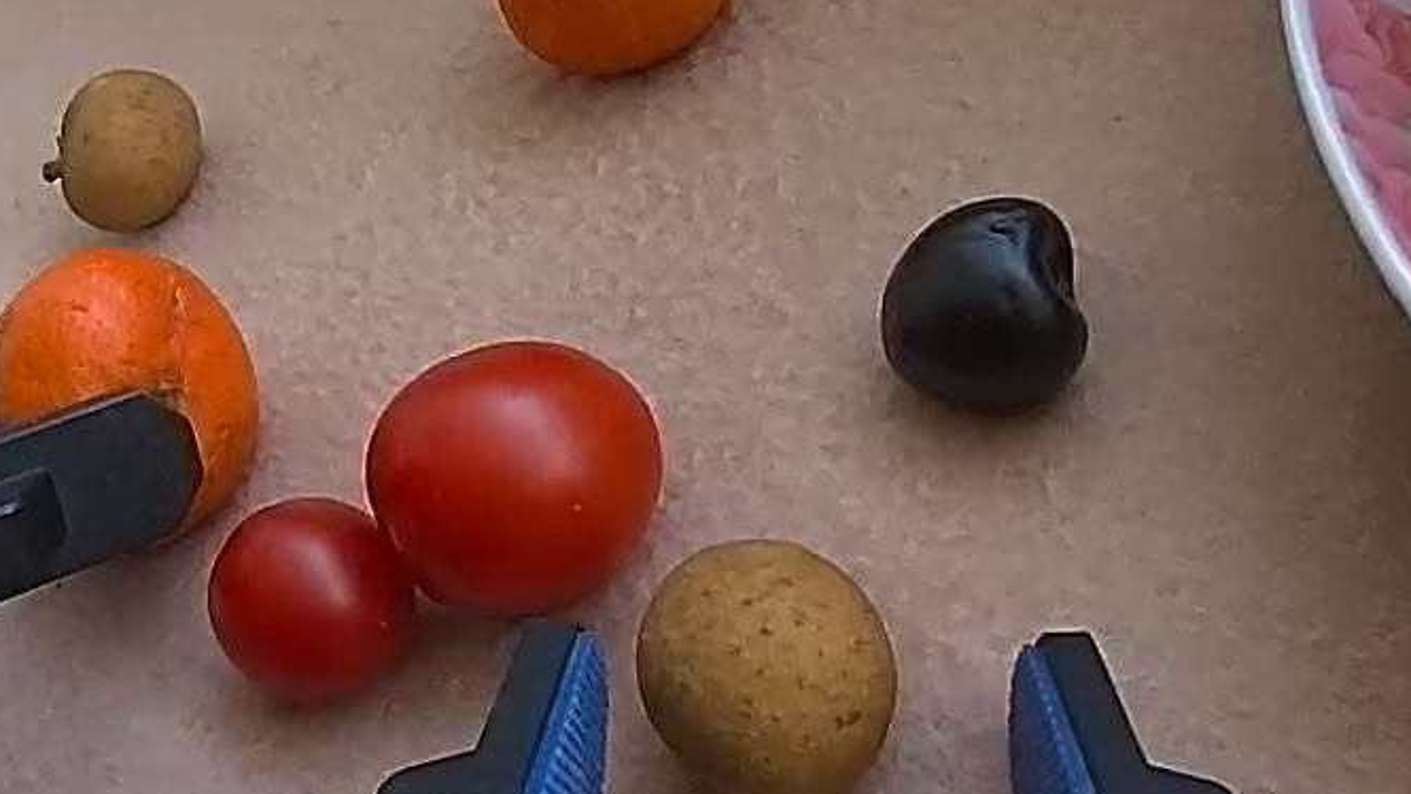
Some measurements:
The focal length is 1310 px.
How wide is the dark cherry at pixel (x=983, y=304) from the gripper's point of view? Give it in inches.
Probably around 0.9 inches.
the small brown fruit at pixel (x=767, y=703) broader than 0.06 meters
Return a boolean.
false
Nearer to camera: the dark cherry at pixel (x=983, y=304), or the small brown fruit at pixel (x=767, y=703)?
The closer one is the small brown fruit.
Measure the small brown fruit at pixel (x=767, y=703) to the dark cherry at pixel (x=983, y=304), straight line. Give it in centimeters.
I get 4.9 centimeters.
